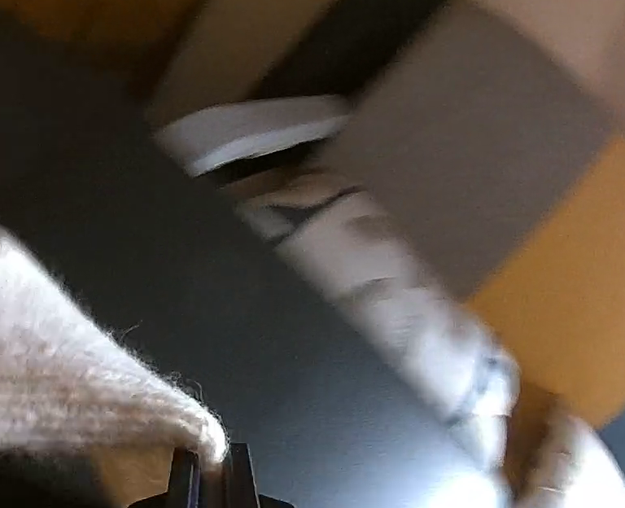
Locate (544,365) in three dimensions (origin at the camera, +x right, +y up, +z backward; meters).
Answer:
(0.437, -0.188, -0.843)

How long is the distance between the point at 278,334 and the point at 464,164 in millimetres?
618

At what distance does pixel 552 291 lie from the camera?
0.824m

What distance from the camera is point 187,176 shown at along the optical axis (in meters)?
0.409

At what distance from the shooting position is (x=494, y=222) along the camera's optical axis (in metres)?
0.839

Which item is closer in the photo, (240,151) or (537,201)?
(240,151)

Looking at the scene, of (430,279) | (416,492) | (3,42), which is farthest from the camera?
(430,279)

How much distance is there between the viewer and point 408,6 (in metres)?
0.861

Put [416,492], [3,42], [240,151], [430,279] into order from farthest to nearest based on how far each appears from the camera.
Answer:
[430,279] > [240,151] > [3,42] > [416,492]

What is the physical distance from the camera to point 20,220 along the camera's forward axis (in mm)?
265

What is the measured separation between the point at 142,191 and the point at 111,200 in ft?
0.107

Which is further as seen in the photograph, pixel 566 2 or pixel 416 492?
pixel 566 2

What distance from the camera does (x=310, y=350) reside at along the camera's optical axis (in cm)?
34.9

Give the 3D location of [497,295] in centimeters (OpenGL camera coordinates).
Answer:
(33.2, -6.4, -85.3)

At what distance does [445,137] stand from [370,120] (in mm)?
135

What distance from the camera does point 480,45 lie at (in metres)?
0.815

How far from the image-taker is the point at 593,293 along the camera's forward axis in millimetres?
803

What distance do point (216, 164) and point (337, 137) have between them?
0.415 meters

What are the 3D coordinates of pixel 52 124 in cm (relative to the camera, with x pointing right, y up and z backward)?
(-19.9, 10.9, -35.1)

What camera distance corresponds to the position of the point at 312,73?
0.926 meters

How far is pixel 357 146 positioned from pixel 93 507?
0.787 metres

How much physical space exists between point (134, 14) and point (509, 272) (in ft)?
3.029
